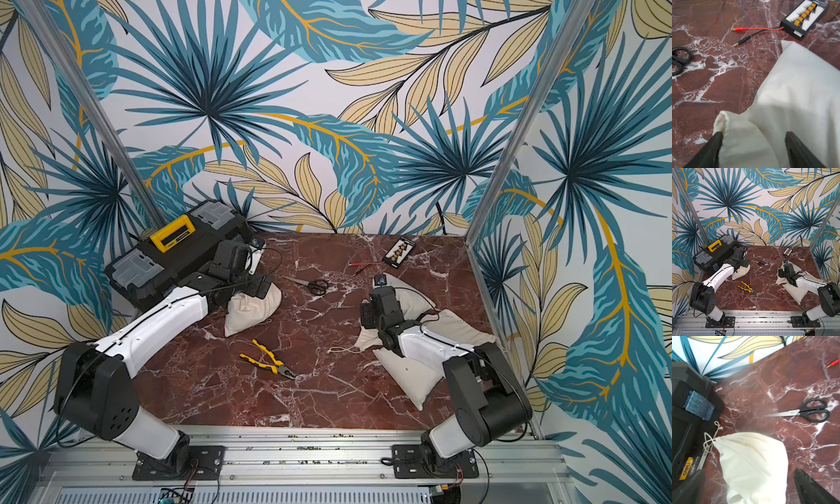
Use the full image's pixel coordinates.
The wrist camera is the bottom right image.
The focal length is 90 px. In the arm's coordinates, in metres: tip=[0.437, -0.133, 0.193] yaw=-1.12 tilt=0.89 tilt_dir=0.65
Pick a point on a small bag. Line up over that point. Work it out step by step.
Small bag: at (753, 455)
Spot straight below the gripper: (759, 467)
Gap right in the image ≈ -0.011 m
Gap up in the image ≈ 0.020 m
Image right, in the arm's axes = (cos(yaw), sin(yaw)) = (cos(-1.12), sin(-1.12)) = (0.436, -0.900)
Image up, in the arm's axes = (-sin(yaw), cos(yaw)) = (0.900, 0.436)
Move = gap right × image right + gap up × image up = -0.011 × (0.436, -0.900) + 0.020 × (0.900, 0.436) = (0.013, 0.019) m
New position = tip + move = (0.437, -0.133) + (0.013, 0.019) = (0.450, -0.114) m
Distance to move = √(0.013² + 0.019²) = 0.023 m
Already lined up (within 0.02 m)? 0.023 ≥ 0.02, so no
